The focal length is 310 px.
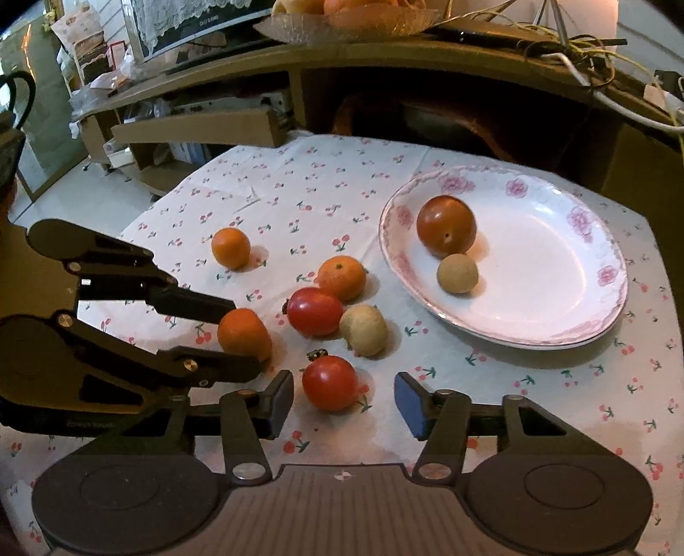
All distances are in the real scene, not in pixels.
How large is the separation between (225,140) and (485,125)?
0.382 meters

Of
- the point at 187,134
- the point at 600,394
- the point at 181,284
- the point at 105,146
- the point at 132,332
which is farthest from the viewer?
the point at 105,146

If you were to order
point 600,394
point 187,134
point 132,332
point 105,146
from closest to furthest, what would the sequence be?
point 600,394, point 132,332, point 187,134, point 105,146

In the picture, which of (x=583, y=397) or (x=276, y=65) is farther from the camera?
(x=276, y=65)

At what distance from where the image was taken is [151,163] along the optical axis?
79.6 centimetres

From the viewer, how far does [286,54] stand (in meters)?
0.293

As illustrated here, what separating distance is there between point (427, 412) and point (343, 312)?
10.5cm

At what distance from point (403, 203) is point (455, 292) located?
81 millimetres

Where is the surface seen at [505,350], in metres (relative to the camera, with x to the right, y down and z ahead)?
(0.097, 0.029, 0.170)

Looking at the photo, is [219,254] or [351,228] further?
[351,228]

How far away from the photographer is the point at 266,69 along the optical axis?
344 mm

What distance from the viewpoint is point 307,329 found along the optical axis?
0.189 meters

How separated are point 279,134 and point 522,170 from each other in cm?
31.1

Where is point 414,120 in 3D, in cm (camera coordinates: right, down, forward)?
(10.3, -26.5, 40.3)

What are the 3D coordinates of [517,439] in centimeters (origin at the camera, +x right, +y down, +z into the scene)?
(4.0, 3.2, 6.0)

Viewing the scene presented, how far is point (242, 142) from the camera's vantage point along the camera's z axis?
1.356 feet

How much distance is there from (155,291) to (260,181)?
220 mm

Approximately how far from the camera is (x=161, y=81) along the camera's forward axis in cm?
44.4

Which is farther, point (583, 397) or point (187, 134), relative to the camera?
point (187, 134)

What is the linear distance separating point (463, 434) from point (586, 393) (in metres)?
0.135

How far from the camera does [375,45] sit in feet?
0.840

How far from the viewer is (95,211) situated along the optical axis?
3.294ft

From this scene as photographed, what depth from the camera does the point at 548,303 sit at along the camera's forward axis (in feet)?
0.583
